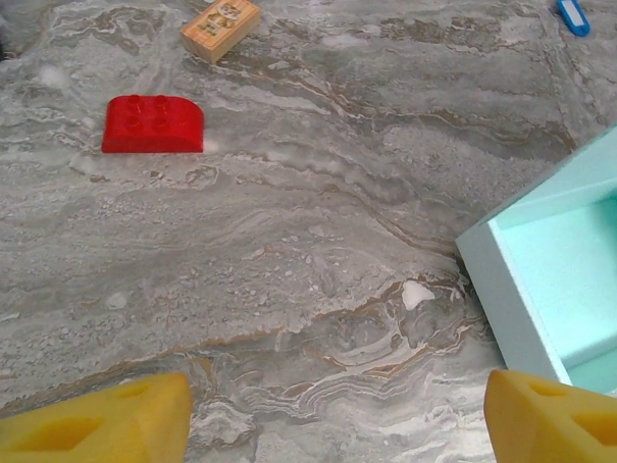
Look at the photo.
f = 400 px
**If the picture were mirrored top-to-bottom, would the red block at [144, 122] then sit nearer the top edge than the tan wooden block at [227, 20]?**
yes

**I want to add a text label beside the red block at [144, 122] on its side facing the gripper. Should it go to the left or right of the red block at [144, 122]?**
right

